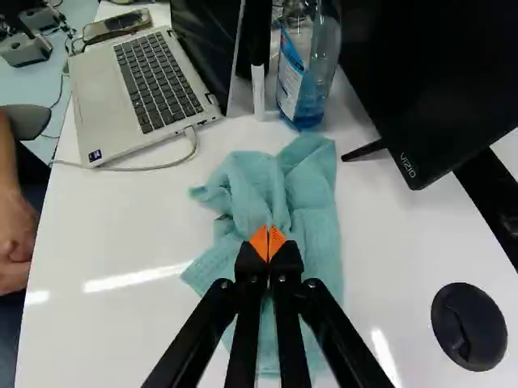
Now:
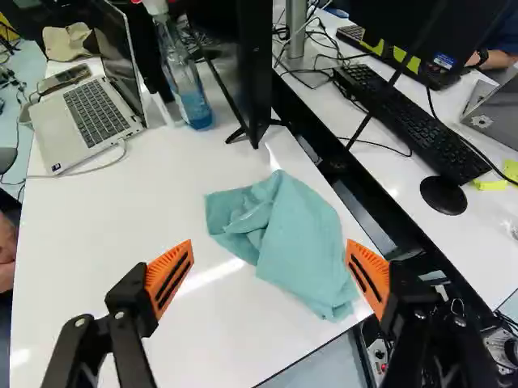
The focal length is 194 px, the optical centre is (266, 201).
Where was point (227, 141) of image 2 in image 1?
[344, 158]
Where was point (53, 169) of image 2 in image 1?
[91, 158]
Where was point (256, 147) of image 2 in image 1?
[416, 189]
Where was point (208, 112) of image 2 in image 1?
[324, 107]
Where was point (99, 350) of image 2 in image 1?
on the gripper
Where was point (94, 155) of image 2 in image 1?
[150, 146]
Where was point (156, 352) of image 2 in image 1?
out of view
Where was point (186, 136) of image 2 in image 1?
[282, 137]
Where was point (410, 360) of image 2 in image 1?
on the gripper
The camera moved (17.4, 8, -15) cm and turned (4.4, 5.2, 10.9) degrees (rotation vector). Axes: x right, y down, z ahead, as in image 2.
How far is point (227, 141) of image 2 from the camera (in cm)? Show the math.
In image 1: (344, 158)
Lens distortion: small
Without the rotation = (344, 158) rotated by (-4.4, -5.2, -10.9) degrees = (316, 163)
Shift in x = 316 - 227 = 89 px
Pixels from centre = 316 - 266 = 50 px
Depth = (focal length · move right - pixels from centre · move ahead) / shift = (194 · 17.4 - 50 · (-15)) / 89 = (3375.6 - (-750)) / 89 = 4125.6 / 89 = 46.4 cm
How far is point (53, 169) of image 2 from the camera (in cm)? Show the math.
In image 1: (91, 158)
Lens distortion: too large to triangulate
Estimated depth ≈ 41.0 cm
